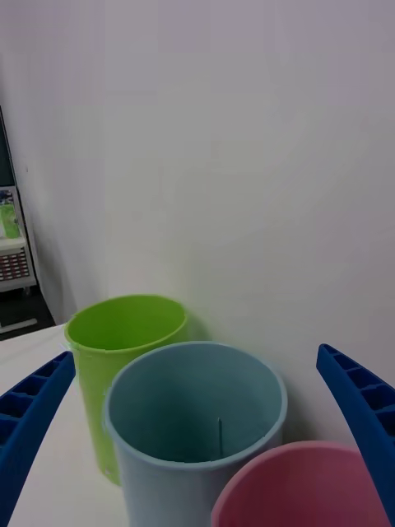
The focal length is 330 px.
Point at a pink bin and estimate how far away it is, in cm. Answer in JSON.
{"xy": [306, 483], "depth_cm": 23.2}
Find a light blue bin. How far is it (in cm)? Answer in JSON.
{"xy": [174, 431], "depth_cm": 39.5}
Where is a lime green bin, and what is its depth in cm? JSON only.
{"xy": [102, 341], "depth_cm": 49.6}
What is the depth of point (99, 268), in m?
0.92
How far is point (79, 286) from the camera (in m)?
1.27
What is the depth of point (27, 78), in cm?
123.3
